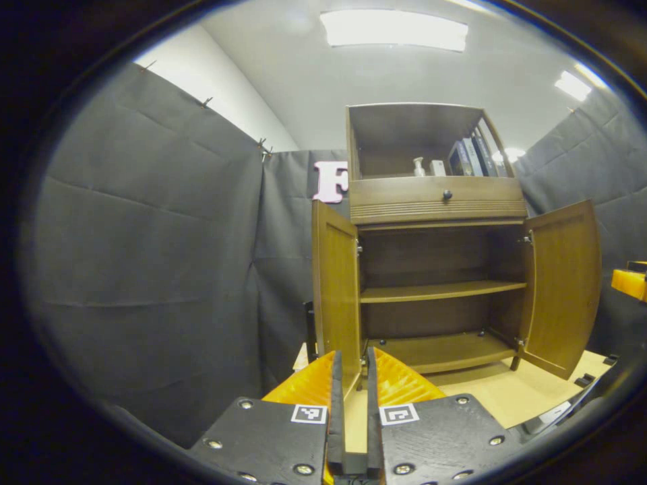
distance camera the point at (334,192)
In centimetres, please. Just the number.
Answer:
138.3
When you look at this photo, can you tell me which of the two, the point at (193,359) or the point at (265,353), is positioned farther away from the camera that took it?
Answer:
point at (265,353)
Of the two, the point at (354,320) and the point at (298,163), which is closest to the camera?
Answer:
point at (354,320)
